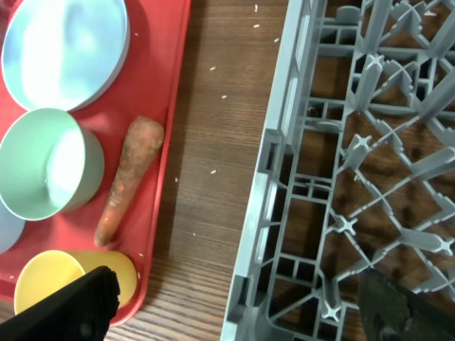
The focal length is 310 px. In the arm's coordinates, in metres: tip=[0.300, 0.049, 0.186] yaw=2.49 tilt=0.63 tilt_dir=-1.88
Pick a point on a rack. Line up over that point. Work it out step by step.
Rack: at (263, 190)
Spot straight below the gripper: (287, 240)
Error right in the picture ≈ -0.006 m
Error up in the picture ≈ 0.037 m
Picture right, in the arm's axes = (cos(yaw), sin(yaw)) = (cos(2.49), sin(2.49)) = (-0.795, 0.606)
Picture up, in the arm's axes = (-sin(yaw), cos(yaw)) = (-0.606, -0.795)
Move = error right × picture right + error up × picture up = -0.006 × (-0.795, 0.606) + 0.037 × (-0.606, -0.795) = (-0.018, -0.033) m
Goal = tip + move = (0.300, 0.049) + (-0.018, -0.033) = (0.282, 0.016) m
Length of the move = √((-0.018)² + (-0.033)²) = 0.038 m
Already lined up (within 0.02 m)? 0.038 ≥ 0.02, so no
